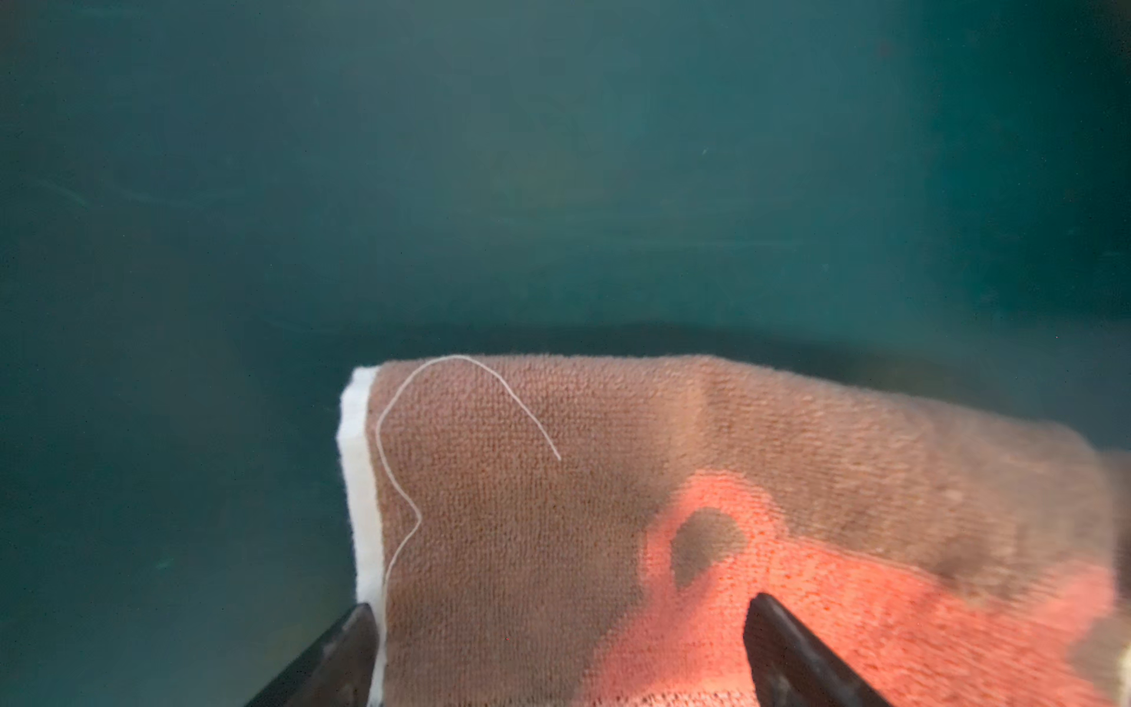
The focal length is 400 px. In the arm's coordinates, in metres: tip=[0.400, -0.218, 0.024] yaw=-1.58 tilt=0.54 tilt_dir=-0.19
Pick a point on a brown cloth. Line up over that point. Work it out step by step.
Brown cloth: at (520, 520)
Spot straight below the gripper: (552, 584)
Error right in the picture ≈ -0.009 m
Error up in the picture ≈ 0.016 m
Picture right, in the arm's axes = (cos(yaw), sin(yaw)) = (cos(-1.58), sin(-1.58)) = (-0.009, -1.000)
Picture up, in the arm's axes = (-sin(yaw), cos(yaw)) = (1.000, -0.009)
Move = error right * picture right + error up * picture up = -0.009 * (-0.009, -1.000) + 0.016 * (1.000, -0.009) = (0.016, 0.009) m
New position = tip + move = (0.400, -0.218) + (0.016, 0.009) = (0.416, -0.209) m
Distance to move = sqrt(0.016^2 + 0.009^2) = 0.018 m
Lined up already (within 0.02 m)? 0.018 < 0.02, so yes
